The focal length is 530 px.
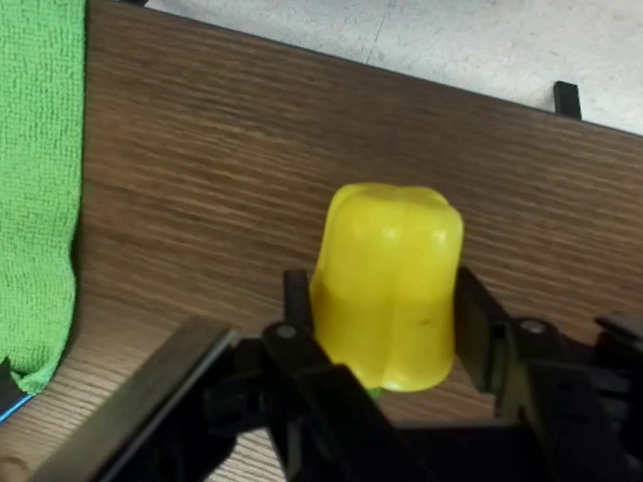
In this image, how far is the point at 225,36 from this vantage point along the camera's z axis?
188mm

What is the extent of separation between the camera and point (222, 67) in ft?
0.627

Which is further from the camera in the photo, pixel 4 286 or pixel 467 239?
pixel 4 286

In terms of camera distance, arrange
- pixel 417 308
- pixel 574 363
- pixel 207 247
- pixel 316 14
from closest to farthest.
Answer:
pixel 574 363 < pixel 417 308 < pixel 207 247 < pixel 316 14

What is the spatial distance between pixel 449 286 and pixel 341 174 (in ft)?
0.203

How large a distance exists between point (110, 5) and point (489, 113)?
139 millimetres

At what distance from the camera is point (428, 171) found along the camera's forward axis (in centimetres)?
19.4

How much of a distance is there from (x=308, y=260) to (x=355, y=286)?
0.055m

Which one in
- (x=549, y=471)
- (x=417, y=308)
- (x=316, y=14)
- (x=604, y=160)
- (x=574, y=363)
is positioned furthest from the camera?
(x=316, y=14)

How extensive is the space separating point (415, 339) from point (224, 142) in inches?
3.96

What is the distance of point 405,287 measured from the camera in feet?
0.510

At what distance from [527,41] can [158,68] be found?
788 mm

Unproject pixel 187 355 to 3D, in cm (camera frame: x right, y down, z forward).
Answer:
(-2.8, 2.4, 11.0)

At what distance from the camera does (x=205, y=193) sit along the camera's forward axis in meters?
0.205

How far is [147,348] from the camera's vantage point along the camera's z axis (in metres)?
0.227

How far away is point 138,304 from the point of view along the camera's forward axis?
221mm

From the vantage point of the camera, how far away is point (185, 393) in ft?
0.324

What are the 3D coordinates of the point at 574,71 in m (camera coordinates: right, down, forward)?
(0.390, -0.262, 0.848)

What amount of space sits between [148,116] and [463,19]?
76.2cm

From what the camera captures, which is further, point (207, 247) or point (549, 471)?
point (207, 247)

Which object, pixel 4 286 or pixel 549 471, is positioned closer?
pixel 549 471

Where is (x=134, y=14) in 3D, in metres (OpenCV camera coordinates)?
(-0.067, -0.081, 0.189)

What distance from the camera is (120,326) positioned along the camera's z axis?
0.225 m
